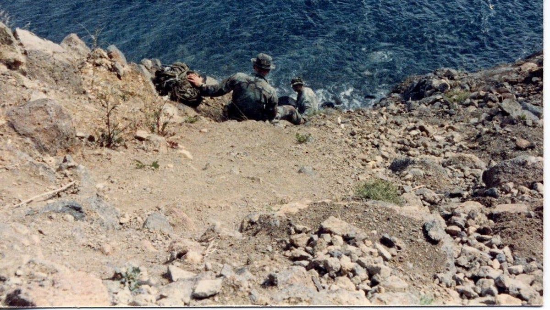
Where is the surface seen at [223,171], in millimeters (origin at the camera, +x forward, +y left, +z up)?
(6883, 657, -212)

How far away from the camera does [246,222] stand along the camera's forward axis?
17.6 ft

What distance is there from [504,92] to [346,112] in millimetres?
2953

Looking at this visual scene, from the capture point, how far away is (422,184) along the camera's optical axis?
6750 mm

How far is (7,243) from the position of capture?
4266mm

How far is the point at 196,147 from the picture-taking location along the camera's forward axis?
764cm

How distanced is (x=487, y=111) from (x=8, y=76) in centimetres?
763

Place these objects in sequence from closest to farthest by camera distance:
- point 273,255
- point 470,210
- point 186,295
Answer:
point 186,295
point 273,255
point 470,210

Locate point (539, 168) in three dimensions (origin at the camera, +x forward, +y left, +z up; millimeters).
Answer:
(6172, -3052, -159)

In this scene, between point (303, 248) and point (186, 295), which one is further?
point (303, 248)

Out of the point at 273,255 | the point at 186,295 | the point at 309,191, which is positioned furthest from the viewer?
the point at 309,191

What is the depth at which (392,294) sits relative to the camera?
3.94 m

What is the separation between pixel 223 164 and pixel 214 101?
3.36 metres

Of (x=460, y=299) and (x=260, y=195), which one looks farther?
(x=260, y=195)

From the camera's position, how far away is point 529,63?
437 inches

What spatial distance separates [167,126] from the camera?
804 centimetres

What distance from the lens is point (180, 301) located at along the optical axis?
3.81m

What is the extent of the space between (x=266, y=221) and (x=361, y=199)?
139 centimetres

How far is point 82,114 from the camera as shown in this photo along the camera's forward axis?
294 inches

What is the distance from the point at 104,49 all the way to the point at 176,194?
24.4 feet

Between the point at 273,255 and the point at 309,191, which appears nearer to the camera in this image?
the point at 273,255

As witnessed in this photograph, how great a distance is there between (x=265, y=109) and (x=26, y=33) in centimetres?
398

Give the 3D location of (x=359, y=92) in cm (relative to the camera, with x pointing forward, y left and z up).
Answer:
(1220, -192, 142)
